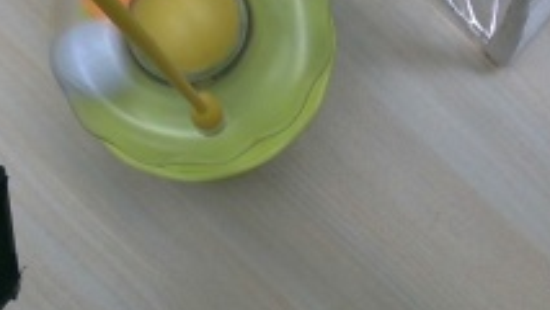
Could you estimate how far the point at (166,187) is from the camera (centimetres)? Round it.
21 centimetres

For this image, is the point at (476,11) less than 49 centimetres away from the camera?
yes

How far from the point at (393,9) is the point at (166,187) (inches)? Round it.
4 inches

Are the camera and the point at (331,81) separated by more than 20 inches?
no

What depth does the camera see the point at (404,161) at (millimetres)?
217 millimetres

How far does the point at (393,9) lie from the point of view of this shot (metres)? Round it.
0.22 metres

